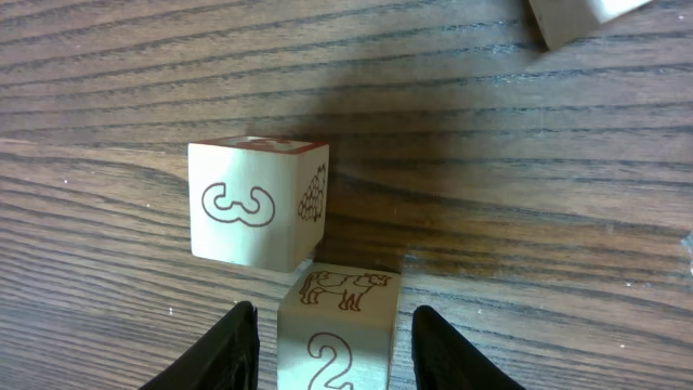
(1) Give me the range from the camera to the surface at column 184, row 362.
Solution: Roughly 62 millimetres.
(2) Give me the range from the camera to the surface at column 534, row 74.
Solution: Roughly 94 millimetres.
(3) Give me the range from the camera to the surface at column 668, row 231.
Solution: Roughly 95 millimetres.
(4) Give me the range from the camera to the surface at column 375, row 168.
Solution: Roughly 109 millimetres.
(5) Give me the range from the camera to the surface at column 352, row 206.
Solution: Roughly 113 millimetres.
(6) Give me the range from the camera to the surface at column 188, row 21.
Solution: Roughly 112 millimetres.
